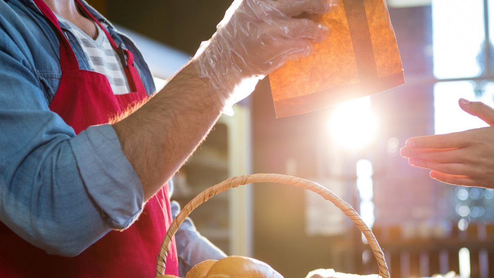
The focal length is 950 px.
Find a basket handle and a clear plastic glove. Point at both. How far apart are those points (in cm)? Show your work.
Basket handle: at (288, 181), depth ≈ 113.5 cm
Clear plastic glove: at (263, 34), depth ≈ 110.0 cm
Difference across the image ≈ 17.4 cm
Depth difference = 113.5 - 110.0 = 3.5 cm
Distance = √(difference across the image² + depth difference²) = √(17.4² + 3.5²) = 17.7 cm
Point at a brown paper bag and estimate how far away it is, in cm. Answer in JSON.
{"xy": [348, 23], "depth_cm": 117.8}
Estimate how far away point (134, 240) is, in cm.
115.4
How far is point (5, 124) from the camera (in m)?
1.00
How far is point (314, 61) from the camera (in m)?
1.20
